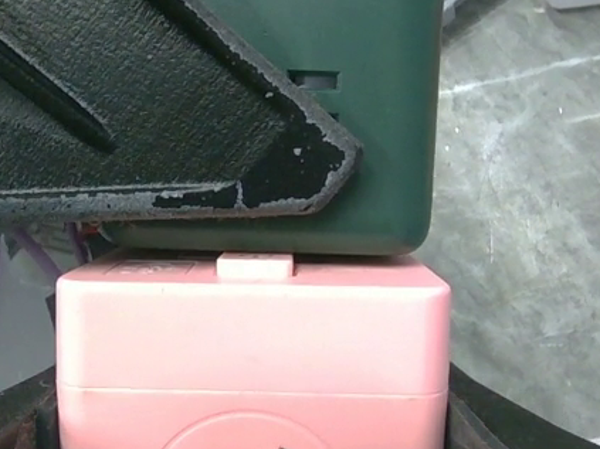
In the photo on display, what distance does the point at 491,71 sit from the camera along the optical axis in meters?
0.327

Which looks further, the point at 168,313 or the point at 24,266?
the point at 24,266

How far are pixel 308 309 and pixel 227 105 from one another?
31 mm

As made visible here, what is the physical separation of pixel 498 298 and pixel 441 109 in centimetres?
10.4

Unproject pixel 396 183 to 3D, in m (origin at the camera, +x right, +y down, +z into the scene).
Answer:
(0.015, -0.006, 0.097)

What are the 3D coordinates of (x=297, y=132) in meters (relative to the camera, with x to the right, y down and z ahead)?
(0.000, -0.013, 0.090)

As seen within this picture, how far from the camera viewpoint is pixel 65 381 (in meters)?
0.088

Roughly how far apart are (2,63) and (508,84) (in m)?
0.285

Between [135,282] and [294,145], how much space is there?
0.031m

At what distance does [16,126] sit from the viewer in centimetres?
8.6

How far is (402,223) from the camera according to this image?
0.098 metres

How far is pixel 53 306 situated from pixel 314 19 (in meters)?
0.355

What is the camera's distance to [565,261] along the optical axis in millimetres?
295

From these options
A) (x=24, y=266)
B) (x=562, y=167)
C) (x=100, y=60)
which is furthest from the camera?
(x=24, y=266)

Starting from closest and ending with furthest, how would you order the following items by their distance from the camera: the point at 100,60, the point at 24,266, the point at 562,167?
the point at 100,60 → the point at 562,167 → the point at 24,266

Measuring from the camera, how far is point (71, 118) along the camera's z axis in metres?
0.086

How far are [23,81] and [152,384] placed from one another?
0.046 meters

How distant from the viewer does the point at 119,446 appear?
0.289 ft

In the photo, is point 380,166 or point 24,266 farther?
point 24,266

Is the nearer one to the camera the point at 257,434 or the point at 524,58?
the point at 257,434

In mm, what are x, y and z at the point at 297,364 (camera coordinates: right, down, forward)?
(0, 20, 88)

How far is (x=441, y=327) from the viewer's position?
0.091 metres

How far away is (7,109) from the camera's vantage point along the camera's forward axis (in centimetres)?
8.6
